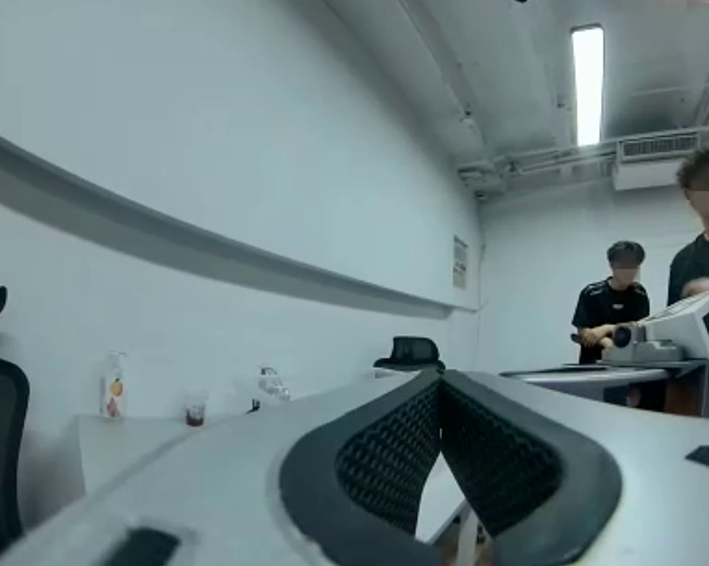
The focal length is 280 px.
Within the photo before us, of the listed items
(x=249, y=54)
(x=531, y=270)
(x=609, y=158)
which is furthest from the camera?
(x=531, y=270)

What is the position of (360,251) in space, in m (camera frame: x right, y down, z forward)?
(0.035, -0.184, 1.664)

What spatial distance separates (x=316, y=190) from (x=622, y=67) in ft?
8.52

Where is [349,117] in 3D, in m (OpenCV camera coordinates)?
(-0.071, -1.008, 1.571)

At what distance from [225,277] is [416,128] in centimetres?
192.6

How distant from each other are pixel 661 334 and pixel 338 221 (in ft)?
4.90

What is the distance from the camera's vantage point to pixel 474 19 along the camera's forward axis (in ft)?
4.26

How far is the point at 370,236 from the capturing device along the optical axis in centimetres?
172.5

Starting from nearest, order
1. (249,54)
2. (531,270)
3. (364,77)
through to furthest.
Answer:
(249,54) → (364,77) → (531,270)

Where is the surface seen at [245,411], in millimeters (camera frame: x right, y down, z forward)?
(-511, 587, 1297)

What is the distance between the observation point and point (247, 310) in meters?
1.33

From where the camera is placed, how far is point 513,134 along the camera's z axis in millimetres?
2272

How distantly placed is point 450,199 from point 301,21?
2.04 m

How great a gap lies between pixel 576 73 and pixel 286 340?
7.571 ft

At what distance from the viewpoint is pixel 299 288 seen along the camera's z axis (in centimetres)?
154.2

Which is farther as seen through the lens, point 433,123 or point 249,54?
point 433,123

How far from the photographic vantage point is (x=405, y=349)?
5.882 ft

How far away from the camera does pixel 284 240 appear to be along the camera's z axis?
1288 mm

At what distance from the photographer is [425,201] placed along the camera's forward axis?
7.422 feet

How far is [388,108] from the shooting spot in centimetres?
186.2

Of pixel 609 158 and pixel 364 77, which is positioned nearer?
pixel 364 77

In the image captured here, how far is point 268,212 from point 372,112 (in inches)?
43.37

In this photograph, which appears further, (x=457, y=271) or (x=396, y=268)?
(x=457, y=271)
